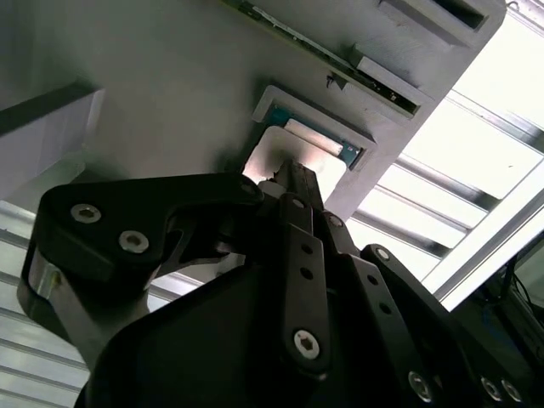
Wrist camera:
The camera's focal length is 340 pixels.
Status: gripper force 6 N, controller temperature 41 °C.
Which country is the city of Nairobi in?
Nairobi is in Kenya.
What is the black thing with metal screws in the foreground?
A robot gripper
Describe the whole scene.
A black gripper with metal screws reaches toward a grey panel that has slots and raised holders on it. A pale, rounded plate-like piece with a blue part beside it sits in one of the holders. Bright white areas and metal rails are visible around the panel.
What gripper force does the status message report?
6 N
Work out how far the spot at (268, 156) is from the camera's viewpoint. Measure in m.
I'd say 0.158 metres.
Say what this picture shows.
A black robot gripper is up close to a pale, flat piece in a holder on a grey panel.
